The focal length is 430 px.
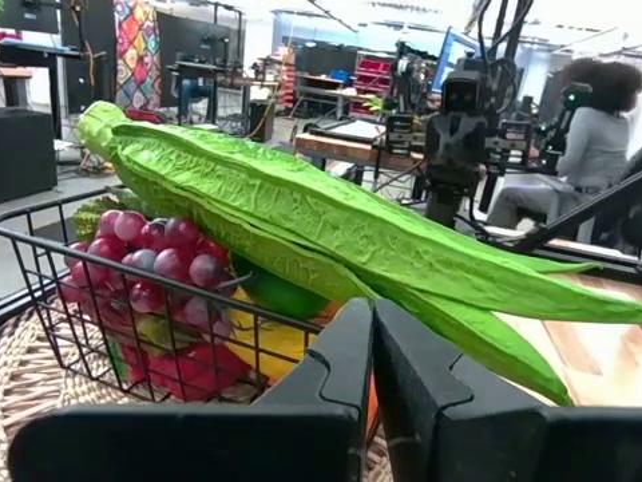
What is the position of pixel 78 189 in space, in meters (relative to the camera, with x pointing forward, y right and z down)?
(3.311, -1.818, -0.386)

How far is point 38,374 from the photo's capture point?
33.0 centimetres

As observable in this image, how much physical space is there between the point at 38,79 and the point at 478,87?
4102 mm

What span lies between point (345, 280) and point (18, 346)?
30.0cm

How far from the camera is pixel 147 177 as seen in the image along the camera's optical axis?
0.25 m

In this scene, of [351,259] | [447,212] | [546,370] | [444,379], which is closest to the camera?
[444,379]

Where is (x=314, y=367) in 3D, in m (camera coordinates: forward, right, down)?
(0.069, -0.001, 0.020)

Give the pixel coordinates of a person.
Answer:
(590, 134)

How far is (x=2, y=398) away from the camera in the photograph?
304 mm

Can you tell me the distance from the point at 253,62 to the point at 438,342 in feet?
19.11

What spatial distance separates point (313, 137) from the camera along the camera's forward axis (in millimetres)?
1789

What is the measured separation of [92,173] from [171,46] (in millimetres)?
2264

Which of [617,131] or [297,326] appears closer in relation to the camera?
[297,326]

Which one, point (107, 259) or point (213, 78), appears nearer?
point (107, 259)

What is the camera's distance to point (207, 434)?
0.114ft

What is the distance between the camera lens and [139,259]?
0.818 ft

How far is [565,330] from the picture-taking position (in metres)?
0.50

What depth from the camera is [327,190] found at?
219 millimetres
